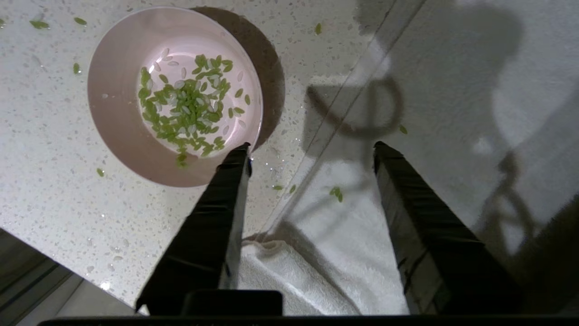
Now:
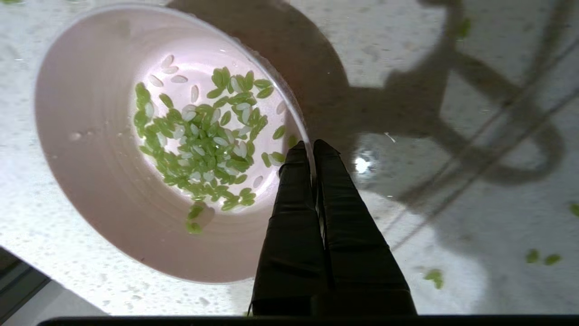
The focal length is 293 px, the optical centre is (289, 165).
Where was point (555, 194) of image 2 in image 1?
[389, 122]
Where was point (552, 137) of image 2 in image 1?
[377, 86]
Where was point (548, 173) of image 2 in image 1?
[382, 108]
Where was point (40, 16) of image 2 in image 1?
[65, 34]
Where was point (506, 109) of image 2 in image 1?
[350, 73]
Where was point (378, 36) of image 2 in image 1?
[274, 36]
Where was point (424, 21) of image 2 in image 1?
[296, 26]
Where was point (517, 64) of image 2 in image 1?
[349, 47]
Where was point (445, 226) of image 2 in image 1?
[334, 152]
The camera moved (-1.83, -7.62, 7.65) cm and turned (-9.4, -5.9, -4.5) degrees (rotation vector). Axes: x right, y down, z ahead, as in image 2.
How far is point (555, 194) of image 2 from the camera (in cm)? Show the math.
Same point in image 1: (389, 122)
Lens distortion: small
With the camera's turn undone = (389, 122) rotated by (9.4, 5.9, 4.5) degrees = (434, 78)
Parallax in x = 434 - 555 = -121 px
Pixels from centre = 434 - 289 = 145 px
Depth = (focal length * move right - pixels from centre * move ahead) / parallax = (293 * (-1.83) - 145 * 7.65) / (-121) = (-536.19 - 1109.25) / (-121) = -1645.44 / (-121) = 13.6 cm
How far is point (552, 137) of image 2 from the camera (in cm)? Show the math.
Same point in image 1: (377, 86)
Lens distortion: small
With the camera's turn undone = (377, 86) rotated by (9.4, 5.9, 4.5) degrees = (426, 36)
Parallax in x = 426 - 552 = -126 px
Pixels from centre = 426 - 289 = 137 px
Depth = (focal length * move right - pixels from centre * move ahead) / parallax = (293 * (-1.83) - 137 * 7.65) / (-126) = (-536.19 - 1048.05) / (-126) = -1584.24 / (-126) = 12.6 cm
